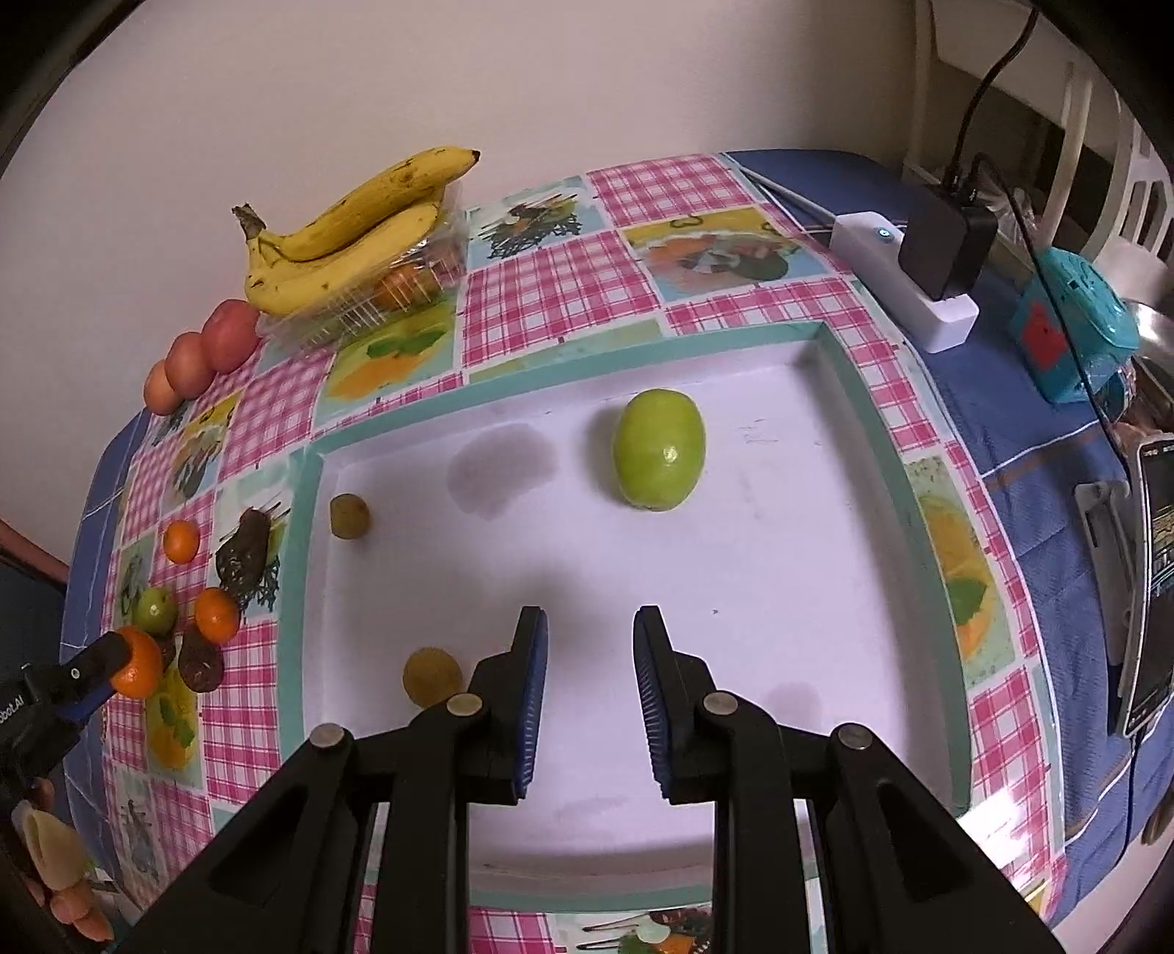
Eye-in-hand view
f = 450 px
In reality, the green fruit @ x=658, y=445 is 3.6 cm wide.
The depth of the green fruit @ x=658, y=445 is 16.8 cm.
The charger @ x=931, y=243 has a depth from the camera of 16.2 cm.
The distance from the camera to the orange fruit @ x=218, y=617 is 20.5 cm.
